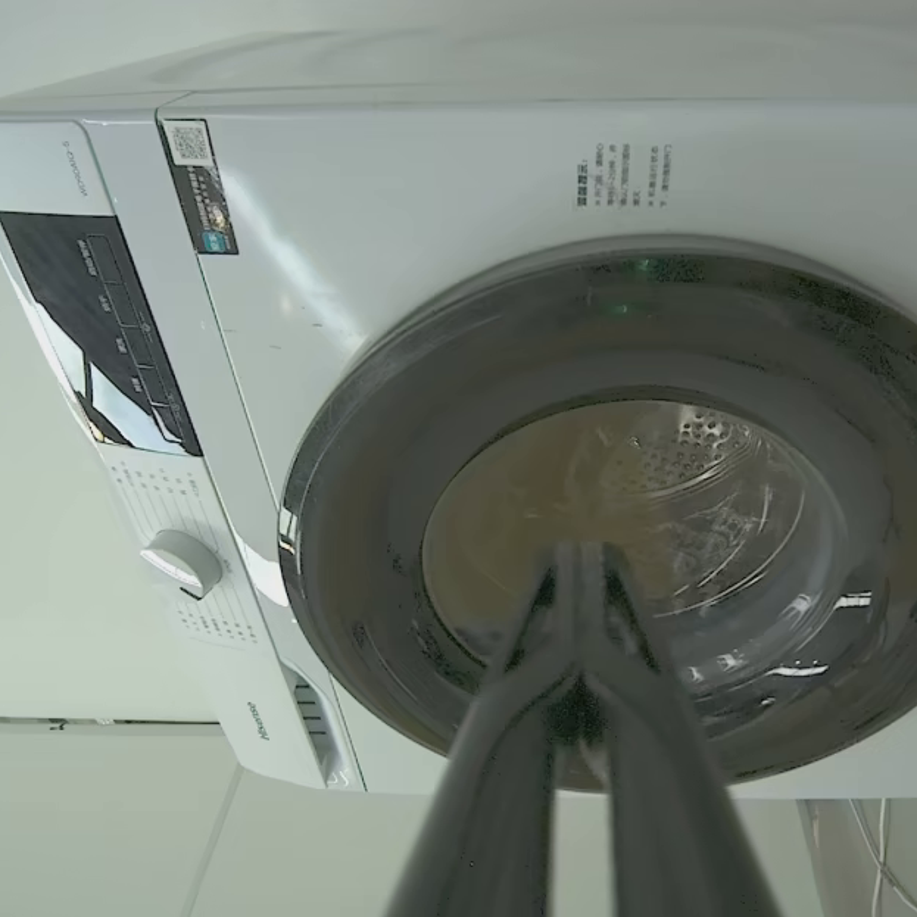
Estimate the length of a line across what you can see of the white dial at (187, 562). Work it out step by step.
Actual span ≈ 5.3 cm
Opposite edges: (156, 537), (214, 584)
Apparent span = √((214 − 156)² + (584 − 537)²) = 75 px
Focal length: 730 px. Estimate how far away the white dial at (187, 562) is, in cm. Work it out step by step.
Distance = focal length × actual span ÷ apparent span = 730 × 5.3 ÷ 75 = 51.6 cm
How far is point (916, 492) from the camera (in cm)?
46.0
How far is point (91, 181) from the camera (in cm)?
37.4
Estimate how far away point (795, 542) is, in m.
0.556
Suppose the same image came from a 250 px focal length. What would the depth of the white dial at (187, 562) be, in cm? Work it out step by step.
Distance = focal length × actual span ÷ apparent span = 250 × 5.3 ÷ 75 = 17.7 cm
